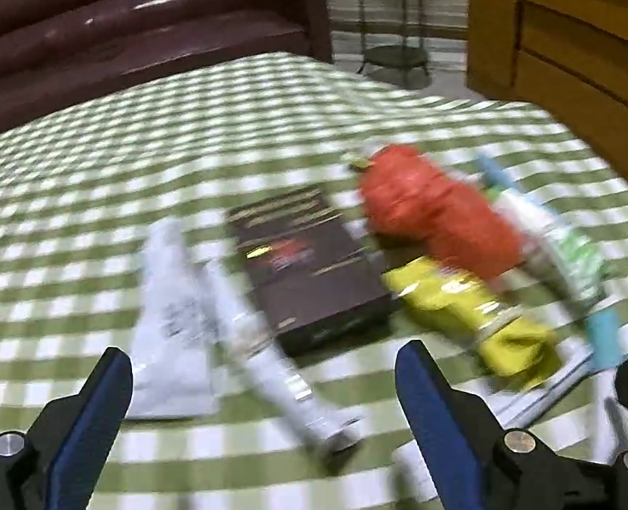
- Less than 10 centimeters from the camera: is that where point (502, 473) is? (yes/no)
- yes
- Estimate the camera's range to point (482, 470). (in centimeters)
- That's 7.2 centimeters.
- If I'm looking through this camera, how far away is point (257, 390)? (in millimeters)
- Roughly 173 millimeters from the viewpoint.
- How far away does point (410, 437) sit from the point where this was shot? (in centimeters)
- About 16.0 centimeters from the camera.
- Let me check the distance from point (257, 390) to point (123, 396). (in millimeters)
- They're about 79 millimeters apart.
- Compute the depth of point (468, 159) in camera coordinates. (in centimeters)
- Roughly 27.9 centimeters from the viewpoint.
